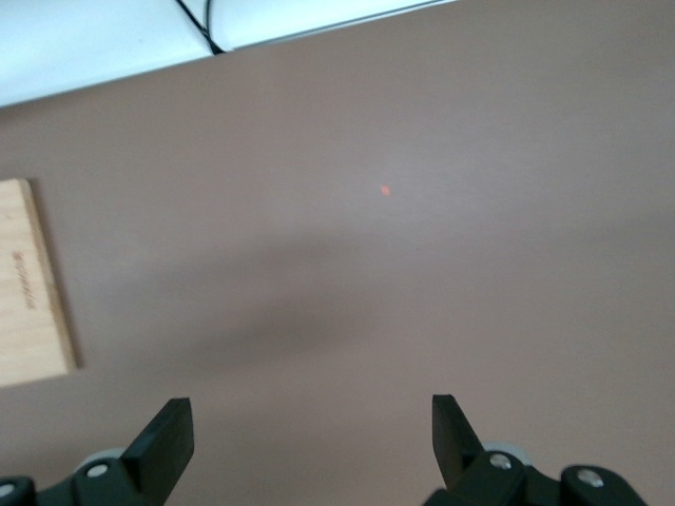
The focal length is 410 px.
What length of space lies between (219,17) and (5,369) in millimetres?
500

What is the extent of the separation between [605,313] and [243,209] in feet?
1.48

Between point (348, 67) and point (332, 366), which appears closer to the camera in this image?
point (348, 67)

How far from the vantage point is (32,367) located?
49.8 centimetres

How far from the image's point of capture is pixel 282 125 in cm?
47.9

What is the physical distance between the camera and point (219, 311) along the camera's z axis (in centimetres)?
50.0

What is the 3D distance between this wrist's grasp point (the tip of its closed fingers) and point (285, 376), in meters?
0.36

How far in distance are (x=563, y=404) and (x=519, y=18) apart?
0.46 m

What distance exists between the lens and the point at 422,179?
1.571 feet

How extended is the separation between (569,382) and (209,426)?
449 millimetres

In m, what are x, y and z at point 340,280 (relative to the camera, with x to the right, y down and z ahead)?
(0.000, 0.032, 0.492)

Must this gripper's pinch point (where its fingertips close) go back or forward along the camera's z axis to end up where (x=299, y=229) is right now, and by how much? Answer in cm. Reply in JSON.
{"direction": "forward", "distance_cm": 32.5}

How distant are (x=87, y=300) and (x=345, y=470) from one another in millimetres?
388

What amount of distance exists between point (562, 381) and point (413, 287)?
8.51 inches

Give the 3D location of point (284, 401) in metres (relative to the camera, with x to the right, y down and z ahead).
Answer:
(-0.070, 0.183, 0.507)

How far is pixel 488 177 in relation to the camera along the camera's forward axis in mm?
476

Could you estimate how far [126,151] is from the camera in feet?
1.60

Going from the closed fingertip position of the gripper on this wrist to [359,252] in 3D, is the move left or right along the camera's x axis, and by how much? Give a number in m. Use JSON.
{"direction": "right", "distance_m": 0.033}

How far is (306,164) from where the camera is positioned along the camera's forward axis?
1.581 ft

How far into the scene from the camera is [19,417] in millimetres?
520

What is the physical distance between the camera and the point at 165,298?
1.645ft

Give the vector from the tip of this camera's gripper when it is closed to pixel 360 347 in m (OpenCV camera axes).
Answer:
(0.035, 0.053, 0.335)

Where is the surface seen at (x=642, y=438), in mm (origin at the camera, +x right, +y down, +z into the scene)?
(371, 225, 496)
